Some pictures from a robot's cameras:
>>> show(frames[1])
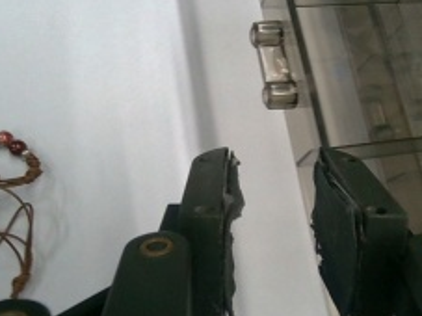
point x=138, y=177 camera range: 21.1 cm.
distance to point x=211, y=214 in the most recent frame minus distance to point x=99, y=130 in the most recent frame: -13.8 cm.
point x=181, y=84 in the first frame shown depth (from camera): 23.1 cm.
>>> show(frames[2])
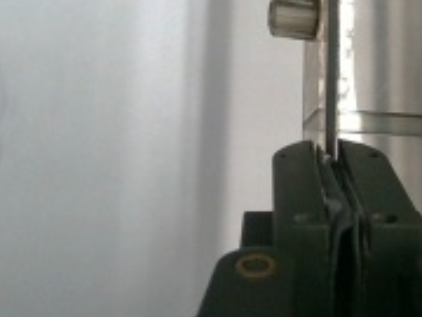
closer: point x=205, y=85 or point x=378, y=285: Point x=378, y=285.
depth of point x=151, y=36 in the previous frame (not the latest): 23.9 cm.
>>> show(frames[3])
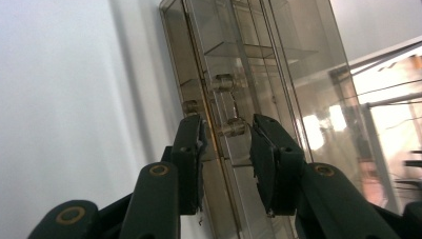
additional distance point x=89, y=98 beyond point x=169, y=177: 9.7 cm.
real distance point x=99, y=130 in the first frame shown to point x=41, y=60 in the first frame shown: 5.1 cm.
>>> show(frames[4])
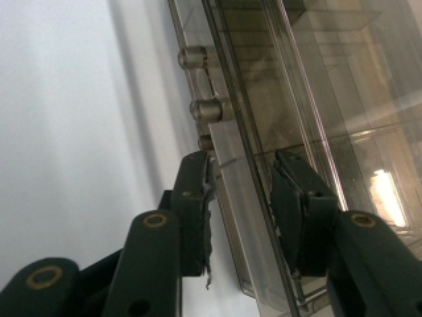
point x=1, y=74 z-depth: 18.0 cm.
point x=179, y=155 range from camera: 20.7 cm.
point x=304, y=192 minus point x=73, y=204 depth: -10.1 cm.
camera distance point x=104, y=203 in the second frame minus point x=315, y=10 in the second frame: 9.4 cm.
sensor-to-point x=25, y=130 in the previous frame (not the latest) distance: 13.7 cm.
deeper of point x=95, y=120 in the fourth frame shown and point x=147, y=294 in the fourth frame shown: Point x=95, y=120 in the fourth frame shown.
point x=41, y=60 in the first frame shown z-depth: 22.4 cm.
